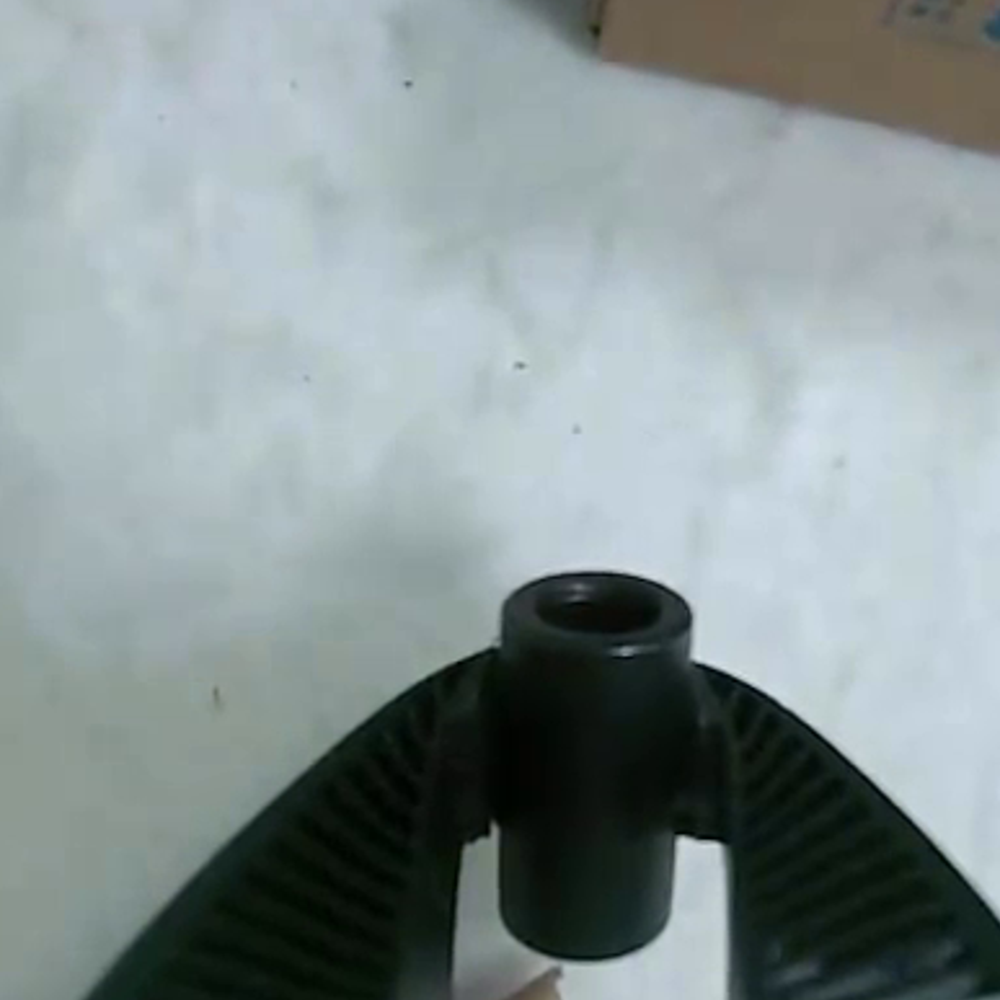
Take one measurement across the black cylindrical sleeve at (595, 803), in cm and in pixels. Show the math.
True size ~ 4.0 cm
Edges: (589, 960), (606, 573)
Size in the image = sqrt((606 - 589)**2 + (960 - 573)**2) = 387 px
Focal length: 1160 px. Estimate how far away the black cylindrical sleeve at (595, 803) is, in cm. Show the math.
Distance = focal length * true size / size in the image = 1160 * 4.0 / 387 = 12.0 cm
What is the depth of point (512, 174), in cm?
15.0
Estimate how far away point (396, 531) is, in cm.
14.1
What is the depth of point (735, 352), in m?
0.151
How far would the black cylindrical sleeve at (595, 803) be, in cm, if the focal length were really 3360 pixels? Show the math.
Distance = focal length * true size / size in the image = 3360 * 4.0 / 387 = 34.7 cm
